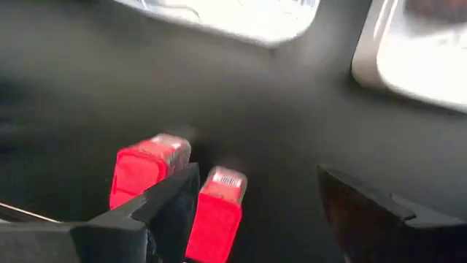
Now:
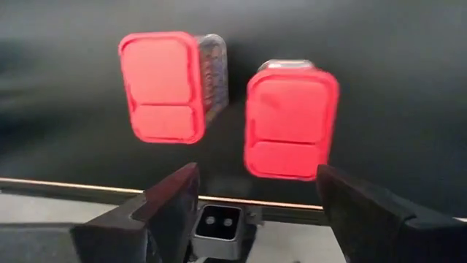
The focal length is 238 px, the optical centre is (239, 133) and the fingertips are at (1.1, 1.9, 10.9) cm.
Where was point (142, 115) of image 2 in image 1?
[118, 198]
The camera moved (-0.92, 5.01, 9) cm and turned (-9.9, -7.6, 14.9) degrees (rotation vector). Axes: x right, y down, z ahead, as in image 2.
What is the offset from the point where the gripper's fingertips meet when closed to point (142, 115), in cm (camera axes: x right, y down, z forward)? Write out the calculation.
In image 1: (118, 198)
Lens distortion: small
With the camera's turn undone = (118, 198) rotated by (9.9, 7.6, -14.9) degrees = (172, 176)
Parallax in y = 176 - 115 = 61 px
Pixels from centre = 176 - 133 = 43 px
Depth = (focal length × move down - pixels from centre × move ahead) / parallax = (238 × 5.01 - 43 × 9) / 61 = (1192.38 - 387) / 61 = 805.38 / 61 = 13.2 cm
Right of the camera = (x - centre x) × depth / focal length = (142 - 239) × 13.2 / 238 = -5.4 cm
Down from the camera = (y - centre y) × depth / focal length = (115 - 133) × 13.2 / 238 = -1.0 cm
From the fingertips = (right, down, depth) - fingertips = (-5.4, -1.0, 13.2) - (1.1, 1.9, 10.9) = (-6.5, -2.9, 2.3) cm
Would the fingertips close on that exact spot? no
